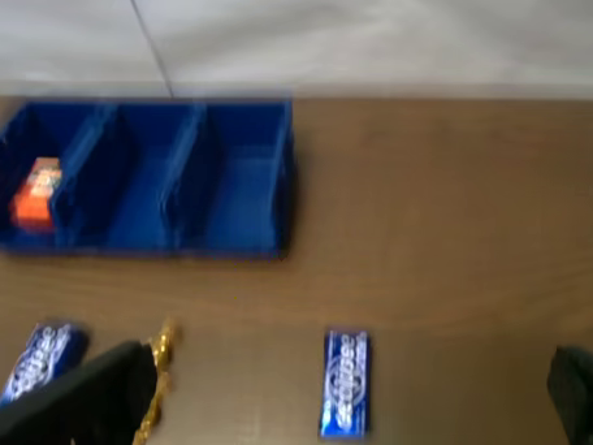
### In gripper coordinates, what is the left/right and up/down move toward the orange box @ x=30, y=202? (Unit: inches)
12.7 to the left / 4.3 down

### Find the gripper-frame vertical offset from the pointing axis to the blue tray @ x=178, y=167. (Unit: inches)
2.8 down

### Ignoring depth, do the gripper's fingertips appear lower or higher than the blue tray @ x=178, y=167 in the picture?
lower

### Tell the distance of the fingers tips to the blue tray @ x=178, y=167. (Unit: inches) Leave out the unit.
13.4

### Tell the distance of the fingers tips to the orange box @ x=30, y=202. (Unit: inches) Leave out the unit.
17.5

